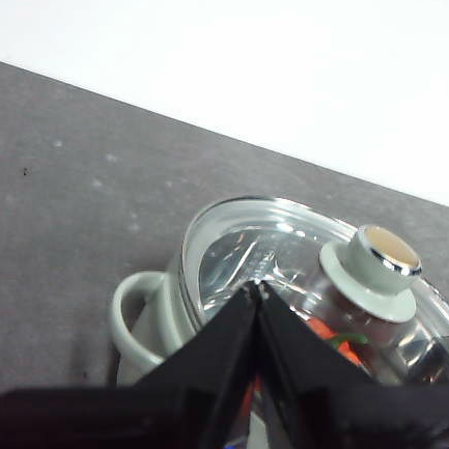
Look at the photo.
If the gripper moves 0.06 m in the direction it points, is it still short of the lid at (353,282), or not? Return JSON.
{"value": true}
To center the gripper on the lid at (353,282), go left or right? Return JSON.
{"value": "right"}
